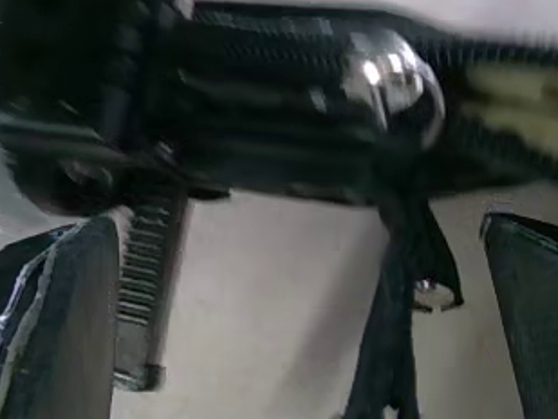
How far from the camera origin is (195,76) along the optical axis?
0.110m

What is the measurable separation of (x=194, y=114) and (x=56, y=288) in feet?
0.153

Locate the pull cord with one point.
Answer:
[390, 329]

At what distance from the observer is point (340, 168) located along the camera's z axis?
11.0 cm

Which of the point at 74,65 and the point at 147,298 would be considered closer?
the point at 74,65

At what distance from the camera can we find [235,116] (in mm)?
110

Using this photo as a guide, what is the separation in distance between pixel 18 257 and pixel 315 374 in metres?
0.116

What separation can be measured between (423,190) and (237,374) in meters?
0.096

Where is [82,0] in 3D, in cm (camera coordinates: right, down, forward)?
(-2.9, -3.1, 10.0)

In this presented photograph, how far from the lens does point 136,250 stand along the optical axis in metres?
0.135

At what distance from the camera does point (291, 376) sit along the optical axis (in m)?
0.184

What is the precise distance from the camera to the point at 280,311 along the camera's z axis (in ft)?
0.630

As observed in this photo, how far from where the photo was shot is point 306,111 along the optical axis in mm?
106

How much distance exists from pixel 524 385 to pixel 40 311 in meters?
0.061

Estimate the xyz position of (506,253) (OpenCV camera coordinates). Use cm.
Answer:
(2.9, 0.6, 9.6)

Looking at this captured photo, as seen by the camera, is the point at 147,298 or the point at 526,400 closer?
the point at 526,400

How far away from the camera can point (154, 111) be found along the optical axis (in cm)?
11.2
